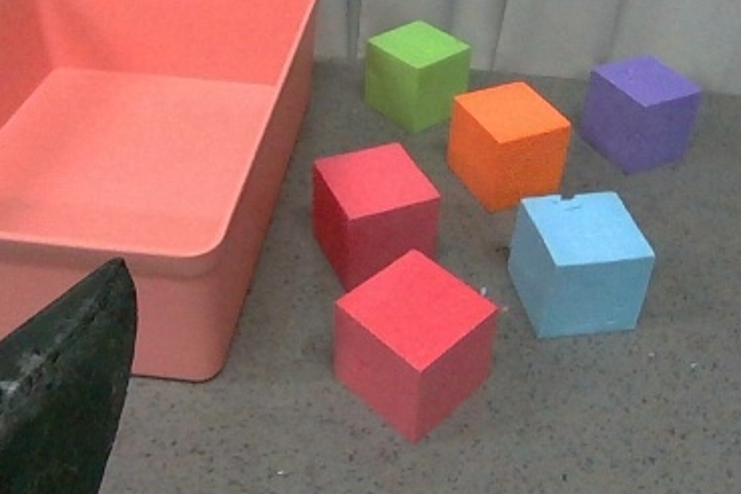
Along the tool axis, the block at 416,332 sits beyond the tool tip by 21.3 cm.
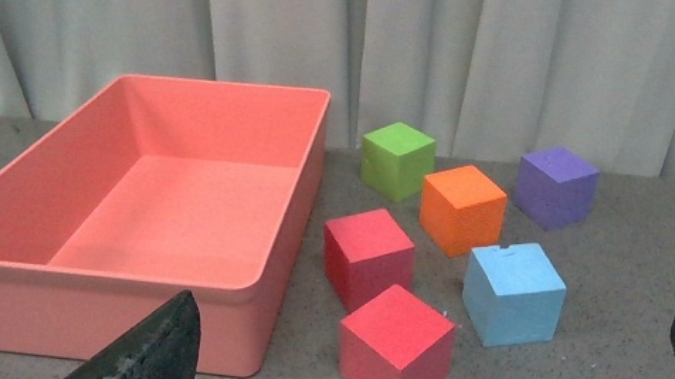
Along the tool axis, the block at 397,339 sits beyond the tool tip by 21.4 cm.
